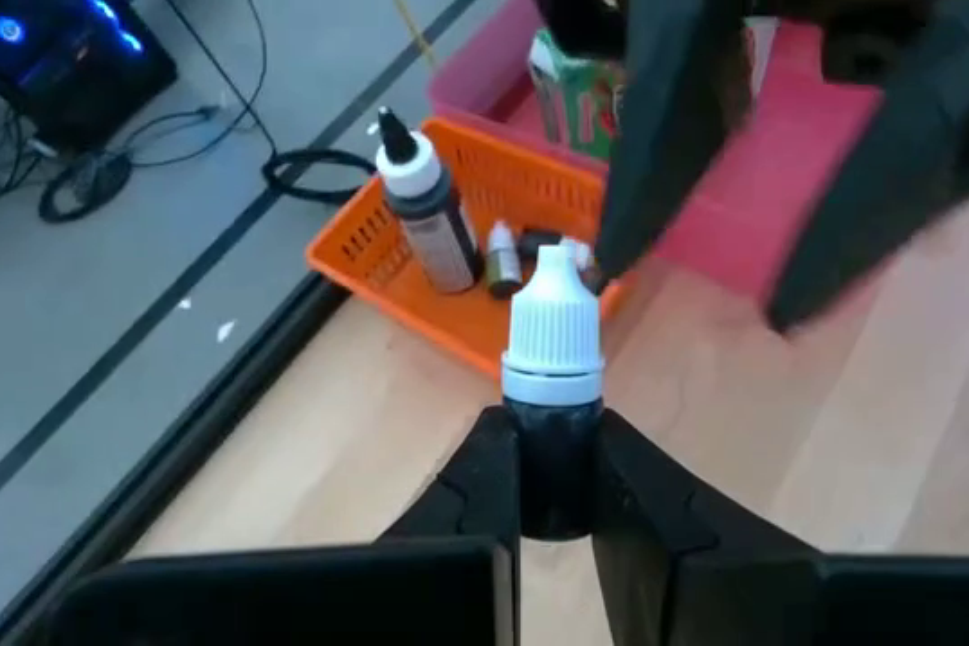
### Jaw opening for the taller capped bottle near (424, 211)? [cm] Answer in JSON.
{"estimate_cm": 3.1}

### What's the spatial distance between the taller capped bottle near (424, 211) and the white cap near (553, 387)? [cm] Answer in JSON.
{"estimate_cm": 19.9}

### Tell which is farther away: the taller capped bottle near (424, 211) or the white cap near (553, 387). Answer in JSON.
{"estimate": "taller capped bottle"}

